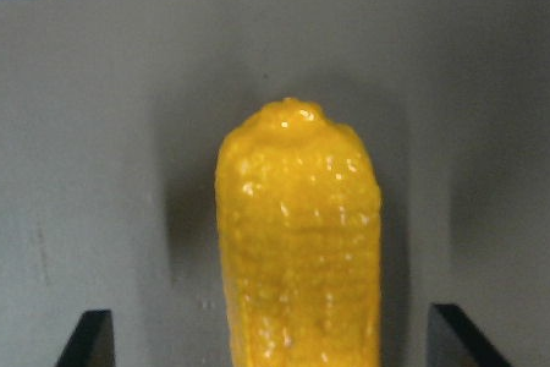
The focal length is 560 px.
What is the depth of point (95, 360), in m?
0.124
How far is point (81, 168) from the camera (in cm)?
17.0
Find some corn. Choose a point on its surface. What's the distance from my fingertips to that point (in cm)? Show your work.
Where the fingertips would meet: at (268, 328), depth: about 16.0 cm
Corn: at (297, 187), depth: about 13.5 cm
Forward = object depth - fingertip depth = 13.5 - 16.0 = -2.5 cm
Right of the fingertips: about 0.5 cm
Down from the fingertips: about -4.3 cm
Distance = sqrt(forward^2 + right^2 + down^2) = sqrt((-2.5)^2 + 0.5^2 + (-4.3)^2) = 5.0 cm
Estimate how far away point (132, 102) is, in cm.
16.9
